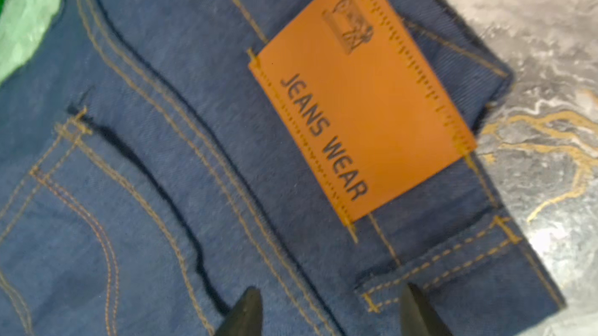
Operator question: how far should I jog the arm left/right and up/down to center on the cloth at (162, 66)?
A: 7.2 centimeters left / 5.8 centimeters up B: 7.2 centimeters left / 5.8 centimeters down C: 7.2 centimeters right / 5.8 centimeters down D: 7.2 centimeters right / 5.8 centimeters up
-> A: 7.2 centimeters left / 5.8 centimeters up
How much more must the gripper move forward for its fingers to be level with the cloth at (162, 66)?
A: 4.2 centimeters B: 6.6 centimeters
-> B: 6.6 centimeters
